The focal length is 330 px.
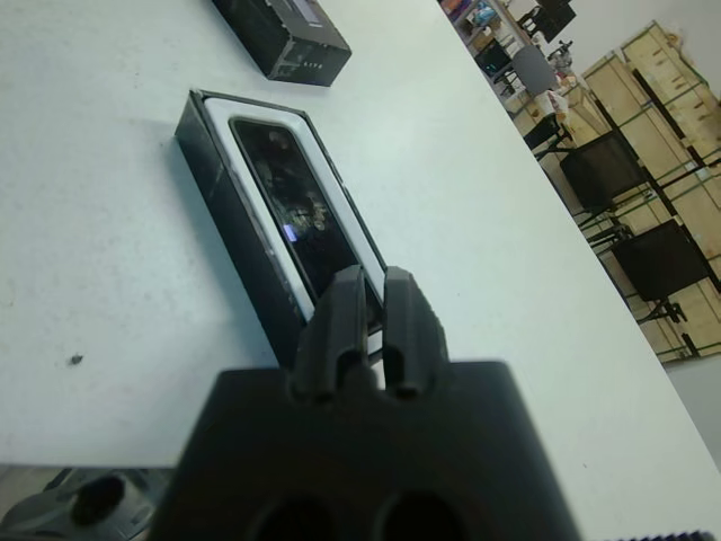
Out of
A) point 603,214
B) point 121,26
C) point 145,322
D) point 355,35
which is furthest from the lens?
point 603,214

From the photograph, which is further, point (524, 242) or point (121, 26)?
point (524, 242)

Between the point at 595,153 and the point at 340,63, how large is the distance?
8.941 ft

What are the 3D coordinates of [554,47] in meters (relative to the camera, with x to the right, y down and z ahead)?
(1.911, -2.520, 3.444)

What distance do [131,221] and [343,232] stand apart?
67 mm

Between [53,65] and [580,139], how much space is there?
129.63 inches

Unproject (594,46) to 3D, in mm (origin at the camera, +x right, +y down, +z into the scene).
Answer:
(2185, -2382, 3216)

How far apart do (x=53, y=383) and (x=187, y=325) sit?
31mm

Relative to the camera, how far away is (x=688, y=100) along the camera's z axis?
228.2 centimetres

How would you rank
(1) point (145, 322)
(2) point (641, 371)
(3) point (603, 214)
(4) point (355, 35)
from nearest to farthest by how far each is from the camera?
(1) point (145, 322), (4) point (355, 35), (2) point (641, 371), (3) point (603, 214)

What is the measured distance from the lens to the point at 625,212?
229.0 cm

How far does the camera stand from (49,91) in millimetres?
97

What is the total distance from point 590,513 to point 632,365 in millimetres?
289

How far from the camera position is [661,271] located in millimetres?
2045

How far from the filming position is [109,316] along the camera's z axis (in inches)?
3.30

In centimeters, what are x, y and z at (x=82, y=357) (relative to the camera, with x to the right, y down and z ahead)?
(-6.7, 1.6, 7.6)

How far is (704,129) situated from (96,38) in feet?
11.046

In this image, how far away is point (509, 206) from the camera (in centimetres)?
36.9

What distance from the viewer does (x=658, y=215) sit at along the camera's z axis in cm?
218.3

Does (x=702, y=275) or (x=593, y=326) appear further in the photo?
(x=702, y=275)

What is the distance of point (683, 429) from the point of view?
17.54 inches

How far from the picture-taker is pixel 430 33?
518mm

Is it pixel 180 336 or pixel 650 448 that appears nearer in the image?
pixel 180 336
